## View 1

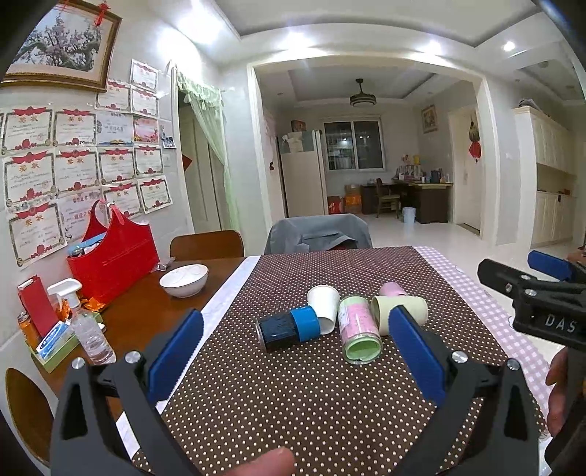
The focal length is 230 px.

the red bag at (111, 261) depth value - 645 mm
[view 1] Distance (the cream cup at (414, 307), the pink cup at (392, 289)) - 91 mm
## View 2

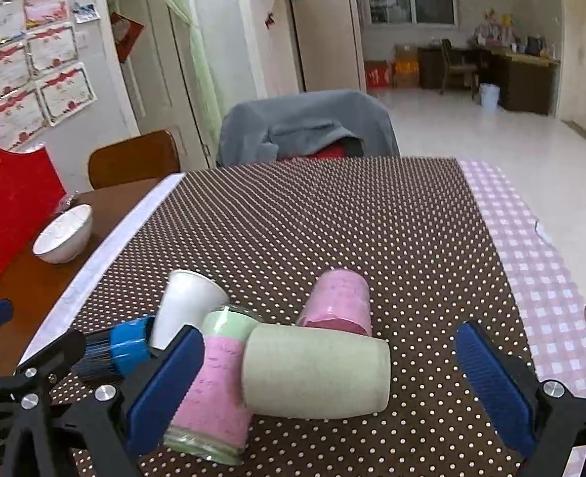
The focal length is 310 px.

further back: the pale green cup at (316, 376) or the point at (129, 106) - the point at (129, 106)
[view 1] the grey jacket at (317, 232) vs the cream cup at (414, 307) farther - the grey jacket
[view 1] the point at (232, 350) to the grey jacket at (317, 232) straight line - 786 mm
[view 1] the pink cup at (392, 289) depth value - 451 mm
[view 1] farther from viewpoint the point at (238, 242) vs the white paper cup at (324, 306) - the point at (238, 242)
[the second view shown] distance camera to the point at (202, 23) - 1825 mm
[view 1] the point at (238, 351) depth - 400 mm
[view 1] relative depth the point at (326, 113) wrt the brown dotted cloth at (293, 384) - 4165 mm
